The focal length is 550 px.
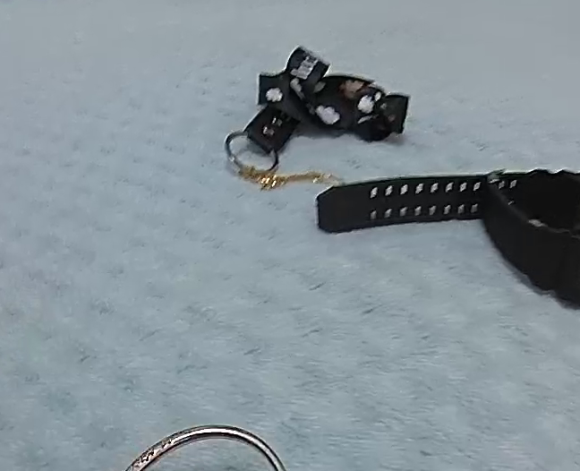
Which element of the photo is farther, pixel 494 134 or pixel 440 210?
pixel 494 134

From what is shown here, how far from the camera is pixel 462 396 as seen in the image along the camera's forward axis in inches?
6.48

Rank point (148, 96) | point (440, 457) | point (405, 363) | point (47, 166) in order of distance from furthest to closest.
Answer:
1. point (148, 96)
2. point (47, 166)
3. point (405, 363)
4. point (440, 457)

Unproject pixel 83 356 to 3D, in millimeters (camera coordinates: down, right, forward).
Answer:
(40, -70, 176)

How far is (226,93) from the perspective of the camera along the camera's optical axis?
35.9cm

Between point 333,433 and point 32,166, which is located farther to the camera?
point 32,166

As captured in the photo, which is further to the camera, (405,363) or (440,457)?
(405,363)

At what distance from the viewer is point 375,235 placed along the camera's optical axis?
23.1 cm

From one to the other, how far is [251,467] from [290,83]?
0.724ft

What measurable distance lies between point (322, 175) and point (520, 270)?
10.5cm

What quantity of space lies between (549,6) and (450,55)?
41.6cm

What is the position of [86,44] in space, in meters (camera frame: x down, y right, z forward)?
(-0.197, -0.186, 0.493)

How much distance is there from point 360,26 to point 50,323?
42.1 centimetres

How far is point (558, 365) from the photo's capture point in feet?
0.578

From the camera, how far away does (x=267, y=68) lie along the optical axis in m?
0.398

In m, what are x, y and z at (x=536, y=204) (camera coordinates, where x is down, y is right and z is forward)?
(-0.019, 0.109, 0.228)

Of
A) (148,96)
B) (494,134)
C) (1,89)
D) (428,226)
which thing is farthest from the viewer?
(1,89)

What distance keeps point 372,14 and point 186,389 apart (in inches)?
19.15

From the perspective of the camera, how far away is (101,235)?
0.764 feet

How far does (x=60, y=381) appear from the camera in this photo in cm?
16.6

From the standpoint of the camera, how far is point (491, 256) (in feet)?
0.728

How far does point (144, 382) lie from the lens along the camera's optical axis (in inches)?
6.58

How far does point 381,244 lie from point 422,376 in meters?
0.069
